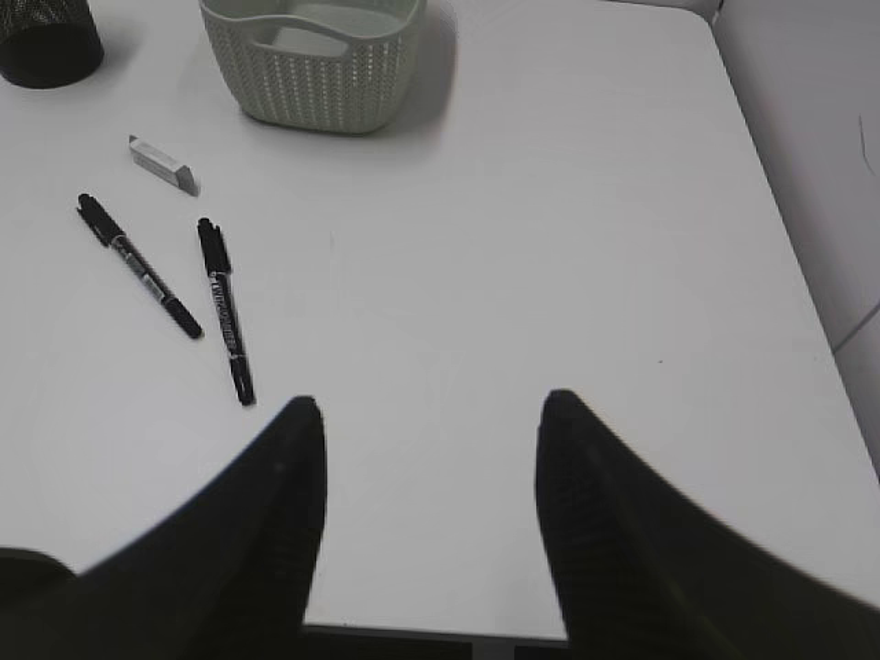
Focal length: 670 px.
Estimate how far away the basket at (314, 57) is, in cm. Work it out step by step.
Physical size ≈ 13.5 cm
Opposite edges: (219, 67), (414, 67)
Apparent size = 414 − 219 = 195 px
Depth = focal length × physical size / apparent size = 670 × 13.5 / 195 = 46.4 cm
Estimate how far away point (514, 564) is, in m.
0.329
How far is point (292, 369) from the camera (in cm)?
38.3
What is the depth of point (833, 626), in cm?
5.8
